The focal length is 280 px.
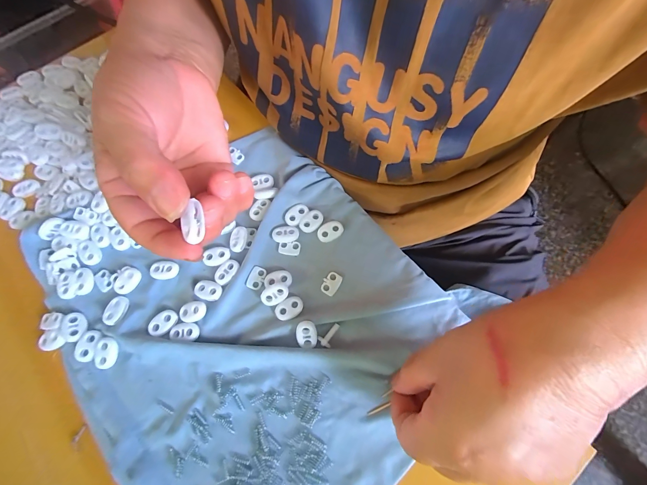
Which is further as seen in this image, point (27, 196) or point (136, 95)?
point (27, 196)

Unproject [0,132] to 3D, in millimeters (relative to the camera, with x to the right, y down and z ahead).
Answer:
(-314, -107, 272)

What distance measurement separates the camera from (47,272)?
22.9 cm

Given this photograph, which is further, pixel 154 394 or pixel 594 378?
pixel 154 394

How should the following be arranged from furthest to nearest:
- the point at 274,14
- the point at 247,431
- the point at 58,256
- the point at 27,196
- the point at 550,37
1. the point at 27,196
2. the point at 58,256
3. the point at 247,431
4. the point at 274,14
5. the point at 550,37

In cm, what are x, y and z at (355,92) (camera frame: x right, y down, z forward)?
(2.1, -9.5, 17.8)

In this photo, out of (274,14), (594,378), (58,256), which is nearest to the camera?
(594,378)

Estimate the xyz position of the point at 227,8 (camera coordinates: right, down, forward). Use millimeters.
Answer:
(-66, -159, 191)

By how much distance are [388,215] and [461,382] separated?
0.543ft

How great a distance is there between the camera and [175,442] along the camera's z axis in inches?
7.67

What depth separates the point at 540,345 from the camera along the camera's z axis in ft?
0.39

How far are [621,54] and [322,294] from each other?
0.714ft

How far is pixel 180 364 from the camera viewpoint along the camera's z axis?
210 millimetres

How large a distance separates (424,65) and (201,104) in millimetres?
136

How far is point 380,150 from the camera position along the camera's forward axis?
7.63 inches

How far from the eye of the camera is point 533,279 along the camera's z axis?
0.976ft

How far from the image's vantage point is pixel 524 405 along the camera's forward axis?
0.385 ft

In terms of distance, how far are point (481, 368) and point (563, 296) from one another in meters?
0.05

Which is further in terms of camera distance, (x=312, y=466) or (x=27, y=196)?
(x=27, y=196)

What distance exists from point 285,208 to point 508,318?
17.6 cm

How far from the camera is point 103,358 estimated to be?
21.0cm

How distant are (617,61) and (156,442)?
0.36 metres

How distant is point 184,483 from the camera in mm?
189
